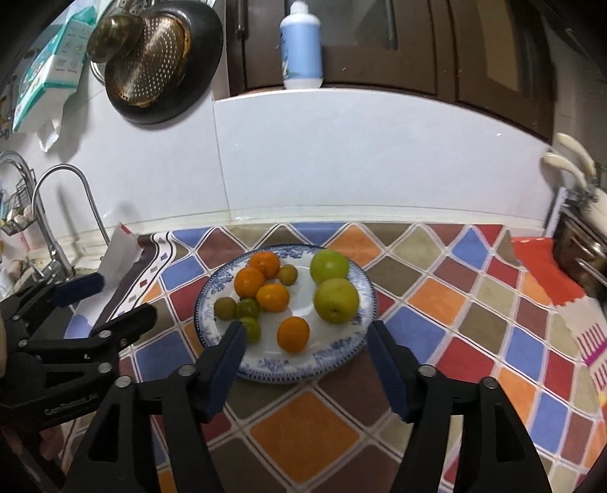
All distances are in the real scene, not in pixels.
What's the length of the vector from pixel (370, 86) to pixel (482, 329)? A rough figure will do.
16 inches.
Not the pixel distance, the real one: how far is pixel (369, 418) from pixel (487, 318)? A rough figure will do.
8 inches.
I need the actual distance from pixel (483, 173) to pixel (284, 157), not the on-screen one. A rough figure will do.
14 inches.
I'm checking: pixel (370, 86) further than 10 inches from the camera?
Yes.
At what distance from the camera does pixel (369, 418) appear? A rough figure will do.
6 inches.
Pick the farther one: pixel (483, 173) or pixel (482, 329).
Pixel (483, 173).
